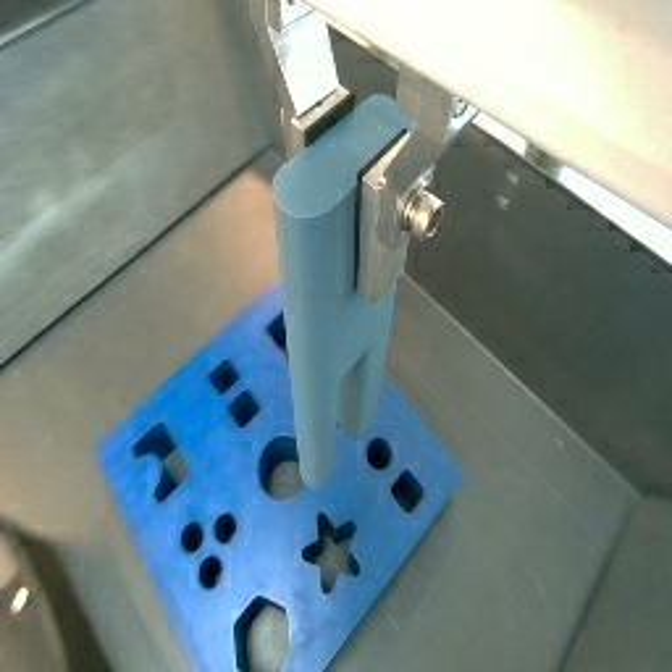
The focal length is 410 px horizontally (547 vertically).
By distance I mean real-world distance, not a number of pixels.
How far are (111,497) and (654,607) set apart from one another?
1.533ft

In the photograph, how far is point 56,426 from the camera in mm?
417

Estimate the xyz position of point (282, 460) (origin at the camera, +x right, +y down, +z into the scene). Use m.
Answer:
(-0.044, 0.090, 0.392)

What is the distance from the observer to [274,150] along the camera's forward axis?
0.583 meters

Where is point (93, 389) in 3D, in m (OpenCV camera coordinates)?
(-0.251, 0.043, 0.433)

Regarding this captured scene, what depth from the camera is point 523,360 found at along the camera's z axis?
16.72 inches

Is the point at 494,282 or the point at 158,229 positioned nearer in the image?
the point at 494,282

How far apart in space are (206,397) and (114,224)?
0.803 ft

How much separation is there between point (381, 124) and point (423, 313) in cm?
35.1

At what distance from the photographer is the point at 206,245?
1.685 ft

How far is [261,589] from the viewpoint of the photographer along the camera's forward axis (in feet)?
1.020

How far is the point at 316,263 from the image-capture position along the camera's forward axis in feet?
0.415

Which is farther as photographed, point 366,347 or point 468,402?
point 468,402

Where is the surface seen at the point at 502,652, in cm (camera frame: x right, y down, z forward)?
(14.4, 19.7, 33.6)

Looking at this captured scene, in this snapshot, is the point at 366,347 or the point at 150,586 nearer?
the point at 366,347

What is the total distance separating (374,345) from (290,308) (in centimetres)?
5.7

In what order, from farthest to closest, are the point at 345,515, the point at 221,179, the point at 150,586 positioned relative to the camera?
1. the point at 221,179
2. the point at 150,586
3. the point at 345,515

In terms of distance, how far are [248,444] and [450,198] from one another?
27.1 cm

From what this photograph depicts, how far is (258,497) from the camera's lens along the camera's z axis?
13.33 inches

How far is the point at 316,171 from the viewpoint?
0.123 metres

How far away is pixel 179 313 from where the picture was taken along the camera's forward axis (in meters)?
0.472

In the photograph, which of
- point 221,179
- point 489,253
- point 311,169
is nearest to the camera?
point 311,169

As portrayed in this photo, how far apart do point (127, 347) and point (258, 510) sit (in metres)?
0.227
